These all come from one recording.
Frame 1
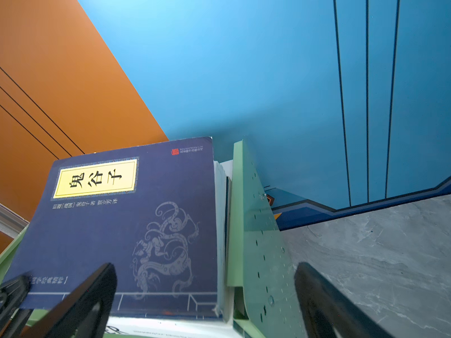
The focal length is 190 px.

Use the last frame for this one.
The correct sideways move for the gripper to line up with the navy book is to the left.
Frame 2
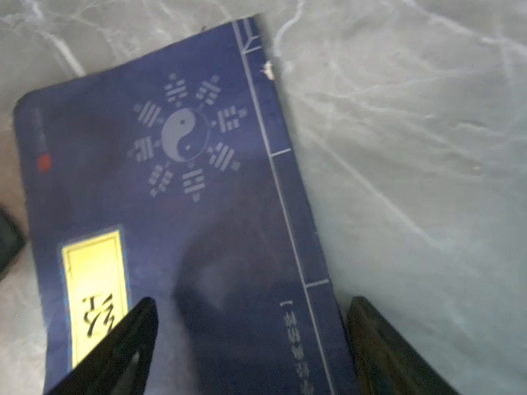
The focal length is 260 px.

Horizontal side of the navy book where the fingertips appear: right
